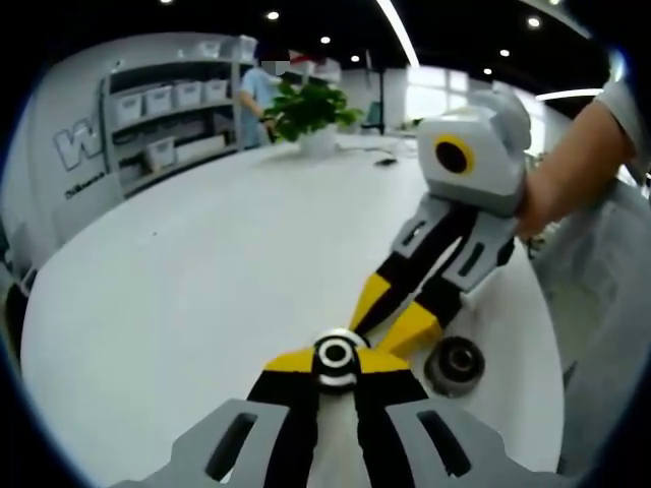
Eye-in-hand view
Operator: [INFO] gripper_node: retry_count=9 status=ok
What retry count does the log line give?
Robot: 9 retries
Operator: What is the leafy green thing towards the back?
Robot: It is a potted plant in a white pot.
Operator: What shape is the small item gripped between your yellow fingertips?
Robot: It is round, with a ring pattern on its face.
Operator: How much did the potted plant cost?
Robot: Can't tell from the photo.
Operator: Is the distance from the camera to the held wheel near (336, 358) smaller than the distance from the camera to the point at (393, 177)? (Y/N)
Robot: Y
